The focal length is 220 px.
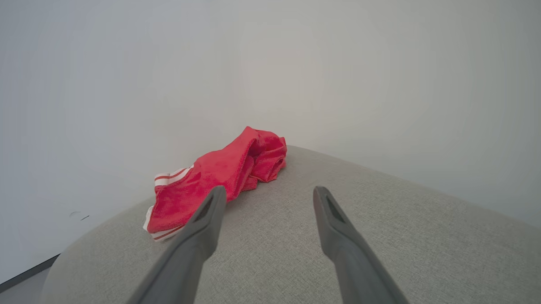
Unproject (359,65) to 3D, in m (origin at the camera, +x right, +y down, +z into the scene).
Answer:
(0.202, -0.196, 0.521)

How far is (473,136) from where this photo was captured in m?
0.404

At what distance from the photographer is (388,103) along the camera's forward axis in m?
0.501

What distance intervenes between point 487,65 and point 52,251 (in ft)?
4.350

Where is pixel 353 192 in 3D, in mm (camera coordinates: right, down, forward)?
(114, 55, 302)

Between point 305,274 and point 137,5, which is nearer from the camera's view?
point 305,274

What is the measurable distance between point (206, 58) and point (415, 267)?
2.758 feet

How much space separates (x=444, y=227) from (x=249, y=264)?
20.6 cm

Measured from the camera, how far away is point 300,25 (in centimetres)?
60.3

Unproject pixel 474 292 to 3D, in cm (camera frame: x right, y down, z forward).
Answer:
(15.9, 10.8, 15.7)

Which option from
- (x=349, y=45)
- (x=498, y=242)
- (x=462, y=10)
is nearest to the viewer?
(x=498, y=242)

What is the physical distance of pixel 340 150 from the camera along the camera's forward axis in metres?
0.638

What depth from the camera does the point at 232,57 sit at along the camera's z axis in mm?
835

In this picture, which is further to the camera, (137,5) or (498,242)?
(137,5)

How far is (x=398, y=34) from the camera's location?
44.5 centimetres

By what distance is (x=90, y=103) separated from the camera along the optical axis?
2.452 ft

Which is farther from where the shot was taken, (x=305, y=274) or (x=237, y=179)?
(x=237, y=179)

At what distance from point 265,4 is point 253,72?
0.208 m

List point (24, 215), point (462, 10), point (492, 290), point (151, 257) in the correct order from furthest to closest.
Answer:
1. point (24, 215)
2. point (462, 10)
3. point (151, 257)
4. point (492, 290)

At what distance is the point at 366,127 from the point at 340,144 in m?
0.093

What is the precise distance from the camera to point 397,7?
0.431 m

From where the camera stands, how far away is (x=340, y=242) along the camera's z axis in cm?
7.5

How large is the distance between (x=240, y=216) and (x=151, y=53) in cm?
71.2
